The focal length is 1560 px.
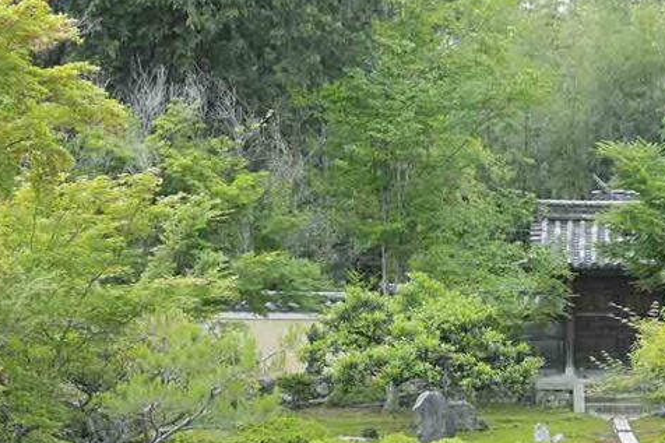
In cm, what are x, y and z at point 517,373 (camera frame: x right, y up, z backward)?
(134, -111, -1149)

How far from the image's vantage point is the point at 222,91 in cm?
1200

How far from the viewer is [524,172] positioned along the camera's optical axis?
12.8m

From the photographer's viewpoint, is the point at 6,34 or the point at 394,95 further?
the point at 394,95

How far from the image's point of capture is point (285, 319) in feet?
38.0

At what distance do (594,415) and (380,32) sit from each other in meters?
3.36

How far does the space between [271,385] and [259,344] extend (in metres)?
0.32

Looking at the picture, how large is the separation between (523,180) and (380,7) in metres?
1.80

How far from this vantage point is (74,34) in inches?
358

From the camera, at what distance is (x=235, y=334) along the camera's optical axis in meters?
10.5

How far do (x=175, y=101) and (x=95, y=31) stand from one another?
858 mm

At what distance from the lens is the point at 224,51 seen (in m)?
12.1

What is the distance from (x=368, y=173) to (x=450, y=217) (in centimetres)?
72

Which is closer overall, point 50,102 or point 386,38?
point 50,102

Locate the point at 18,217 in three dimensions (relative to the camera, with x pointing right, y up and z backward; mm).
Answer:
(-2050, 32, -10117)

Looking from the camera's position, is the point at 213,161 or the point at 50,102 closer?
the point at 50,102

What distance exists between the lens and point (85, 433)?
10.7m

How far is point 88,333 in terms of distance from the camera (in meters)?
10.2

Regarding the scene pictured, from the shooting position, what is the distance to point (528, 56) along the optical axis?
12900 millimetres

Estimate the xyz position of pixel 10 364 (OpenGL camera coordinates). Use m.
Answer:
(-2.09, -0.92, -10.01)

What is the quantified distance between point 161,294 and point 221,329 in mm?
579
